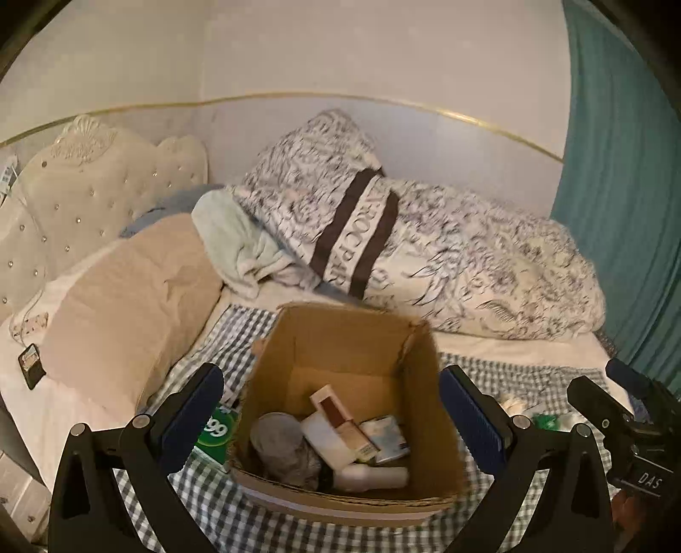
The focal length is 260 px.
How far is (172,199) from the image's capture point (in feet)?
3.448

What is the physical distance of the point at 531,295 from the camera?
550mm

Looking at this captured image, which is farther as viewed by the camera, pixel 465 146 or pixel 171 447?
pixel 465 146

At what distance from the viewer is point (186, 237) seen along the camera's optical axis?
0.582 metres

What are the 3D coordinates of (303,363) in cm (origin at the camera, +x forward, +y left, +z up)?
(46.8, 4.9, -13.1)

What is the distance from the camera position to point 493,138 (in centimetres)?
89.6

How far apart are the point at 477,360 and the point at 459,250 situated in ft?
0.856

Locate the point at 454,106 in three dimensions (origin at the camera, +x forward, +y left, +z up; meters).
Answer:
(0.880, -0.569, 0.850)

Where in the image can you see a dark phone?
(31,366)

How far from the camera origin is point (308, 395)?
0.422 meters

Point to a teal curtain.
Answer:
(617, 170)

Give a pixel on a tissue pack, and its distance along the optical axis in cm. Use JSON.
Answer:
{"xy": [385, 434], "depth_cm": 34.6}

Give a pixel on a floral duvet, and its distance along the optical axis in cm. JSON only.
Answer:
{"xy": [468, 264], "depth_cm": 55.6}

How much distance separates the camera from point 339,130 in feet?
2.583

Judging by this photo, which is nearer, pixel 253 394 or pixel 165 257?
pixel 253 394

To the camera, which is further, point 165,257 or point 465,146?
point 465,146

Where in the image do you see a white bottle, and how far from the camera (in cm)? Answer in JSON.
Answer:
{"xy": [370, 477], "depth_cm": 27.6}

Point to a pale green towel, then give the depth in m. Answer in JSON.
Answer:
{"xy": [234, 251], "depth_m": 0.594}

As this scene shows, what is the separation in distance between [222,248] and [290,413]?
408 mm

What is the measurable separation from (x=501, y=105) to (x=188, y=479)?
5.257 feet

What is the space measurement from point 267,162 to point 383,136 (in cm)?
56.8

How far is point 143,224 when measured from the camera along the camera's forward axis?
83.0cm

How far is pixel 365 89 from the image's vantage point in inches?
37.51
